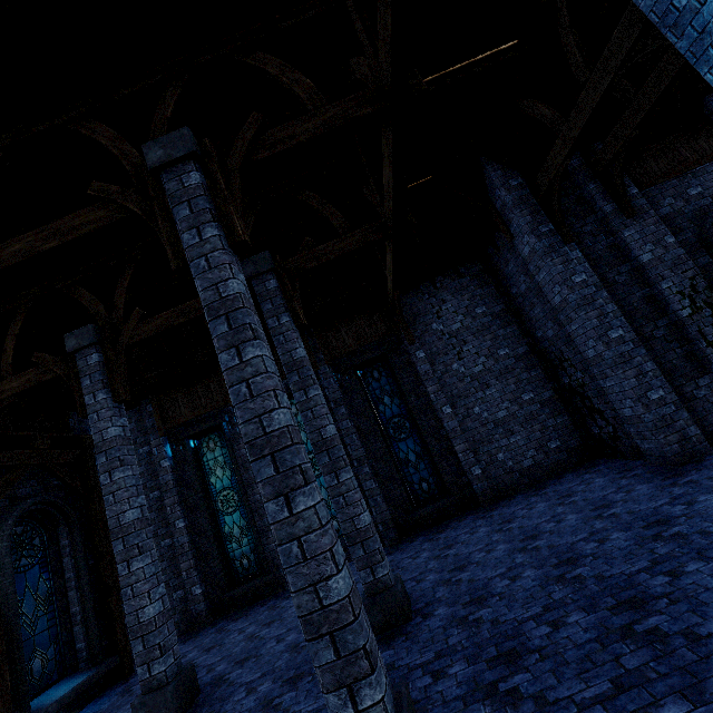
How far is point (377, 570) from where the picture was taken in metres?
5.93

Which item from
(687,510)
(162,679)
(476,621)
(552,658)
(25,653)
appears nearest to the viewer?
(552,658)

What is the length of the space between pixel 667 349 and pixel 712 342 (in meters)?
0.76

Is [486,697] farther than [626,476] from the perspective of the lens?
No

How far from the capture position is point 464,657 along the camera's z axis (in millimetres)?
4273

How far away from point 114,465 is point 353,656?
593 cm

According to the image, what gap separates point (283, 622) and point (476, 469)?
6346mm

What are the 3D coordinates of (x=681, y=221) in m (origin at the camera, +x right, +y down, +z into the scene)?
(7.95, -3.31, 8.73)

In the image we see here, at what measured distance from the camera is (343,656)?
306 cm

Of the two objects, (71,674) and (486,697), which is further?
(71,674)

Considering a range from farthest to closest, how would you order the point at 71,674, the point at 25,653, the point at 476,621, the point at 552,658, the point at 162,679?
the point at 71,674
the point at 25,653
the point at 162,679
the point at 476,621
the point at 552,658

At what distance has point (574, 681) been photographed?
10.9 ft

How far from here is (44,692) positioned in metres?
7.70

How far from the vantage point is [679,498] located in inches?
233

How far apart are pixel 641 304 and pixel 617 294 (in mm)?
543

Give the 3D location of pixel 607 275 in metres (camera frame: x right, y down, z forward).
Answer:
(6.05, -1.95, 8.59)

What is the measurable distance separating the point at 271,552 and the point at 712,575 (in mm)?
10130

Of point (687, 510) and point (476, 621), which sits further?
point (687, 510)

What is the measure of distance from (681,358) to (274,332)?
896 centimetres

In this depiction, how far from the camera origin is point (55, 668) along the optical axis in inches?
318

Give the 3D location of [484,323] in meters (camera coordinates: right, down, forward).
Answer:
(4.18, -1.08, 11.67)

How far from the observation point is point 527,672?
3.65 m

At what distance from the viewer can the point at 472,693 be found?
368cm
